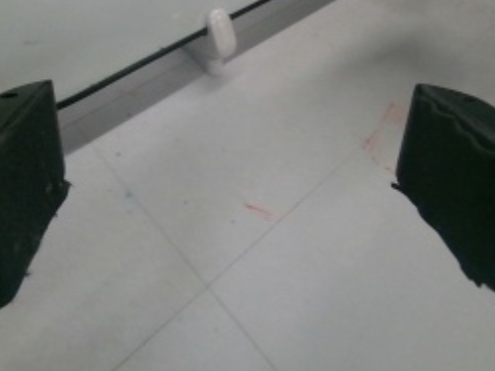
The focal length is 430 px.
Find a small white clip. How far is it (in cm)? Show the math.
Position in the image: (212, 48)
Endpoints: (198, 62), (231, 21)
Apparent size = √((231 − 198)² + (62 − 21)²) = 53 px
Physical size ≈ 2.7 cm
Distance = focal length × physical size / apparent size = 430 × 2.7 / 53 = 21.9 cm
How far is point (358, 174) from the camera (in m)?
0.217
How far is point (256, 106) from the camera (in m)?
0.223
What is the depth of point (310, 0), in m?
0.276
